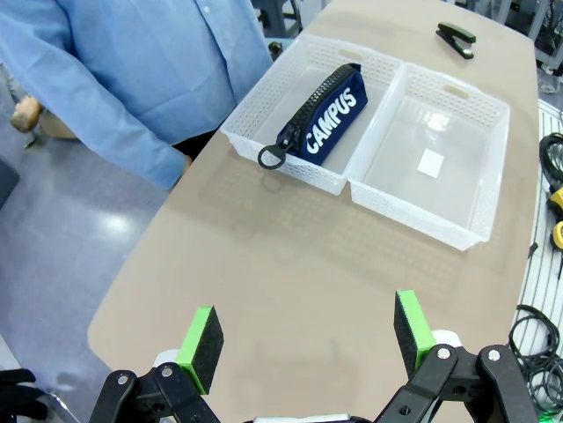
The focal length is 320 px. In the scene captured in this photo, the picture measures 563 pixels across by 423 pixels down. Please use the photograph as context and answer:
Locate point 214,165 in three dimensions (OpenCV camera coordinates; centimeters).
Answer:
(-12.2, -9.2, 55.0)

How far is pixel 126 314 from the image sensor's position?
0.454 m

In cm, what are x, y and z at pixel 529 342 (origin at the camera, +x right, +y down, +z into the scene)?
(49.0, 24.9, 46.6)

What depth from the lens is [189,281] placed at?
0.467 metres

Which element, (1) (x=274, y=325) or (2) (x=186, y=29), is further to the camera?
(2) (x=186, y=29)

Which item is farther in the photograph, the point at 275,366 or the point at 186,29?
the point at 186,29

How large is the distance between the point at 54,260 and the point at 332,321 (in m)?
1.877

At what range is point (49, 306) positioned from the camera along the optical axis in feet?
4.800

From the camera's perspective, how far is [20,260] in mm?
1616

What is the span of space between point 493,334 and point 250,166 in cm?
47.5

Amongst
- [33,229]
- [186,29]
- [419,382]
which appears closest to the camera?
[419,382]

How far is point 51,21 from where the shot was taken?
0.323 m

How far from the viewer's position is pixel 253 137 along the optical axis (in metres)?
0.557

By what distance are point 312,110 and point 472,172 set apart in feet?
0.977

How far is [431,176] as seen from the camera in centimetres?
49.1

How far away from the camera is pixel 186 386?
84mm

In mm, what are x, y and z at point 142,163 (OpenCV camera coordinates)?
(-249, -95, 521)

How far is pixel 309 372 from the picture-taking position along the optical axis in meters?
0.394

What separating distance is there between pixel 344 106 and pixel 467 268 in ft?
1.111

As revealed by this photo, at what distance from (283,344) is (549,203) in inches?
26.96

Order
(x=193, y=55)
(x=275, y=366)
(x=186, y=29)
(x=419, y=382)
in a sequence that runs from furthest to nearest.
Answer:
(x=193, y=55), (x=186, y=29), (x=275, y=366), (x=419, y=382)

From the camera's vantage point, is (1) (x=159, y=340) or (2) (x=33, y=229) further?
(2) (x=33, y=229)

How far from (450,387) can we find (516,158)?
1.933ft
